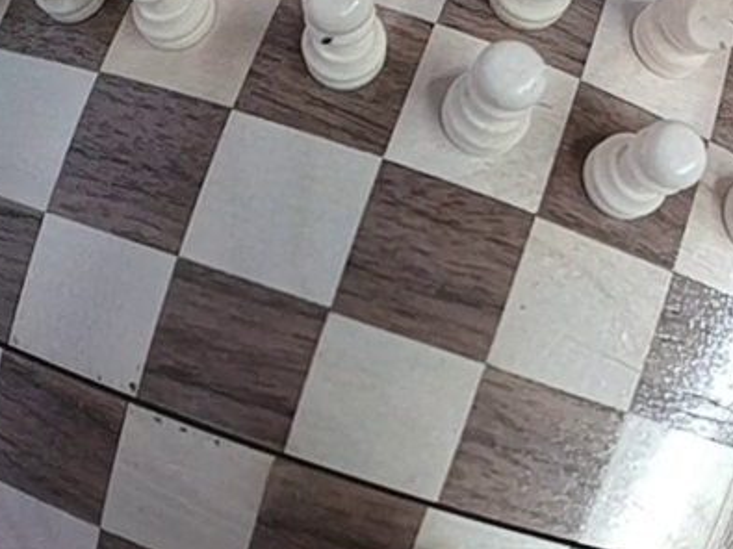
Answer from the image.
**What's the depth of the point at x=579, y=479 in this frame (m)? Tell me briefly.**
The point at x=579, y=479 lies at roughly 0.115 m from the camera.

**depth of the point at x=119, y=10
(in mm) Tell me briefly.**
Measured from the camera, the point at x=119, y=10 is 119 mm away.

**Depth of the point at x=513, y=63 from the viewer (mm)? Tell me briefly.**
Relative to the camera, the point at x=513, y=63 sits at a depth of 90 mm.

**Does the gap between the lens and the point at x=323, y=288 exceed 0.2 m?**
No

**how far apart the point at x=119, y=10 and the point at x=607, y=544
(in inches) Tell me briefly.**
The real-world distance between the point at x=119, y=10 and the point at x=607, y=544 is approximately 5.9 in.

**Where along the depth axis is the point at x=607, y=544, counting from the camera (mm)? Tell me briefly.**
Looking through the camera, the point at x=607, y=544 is about 115 mm away.

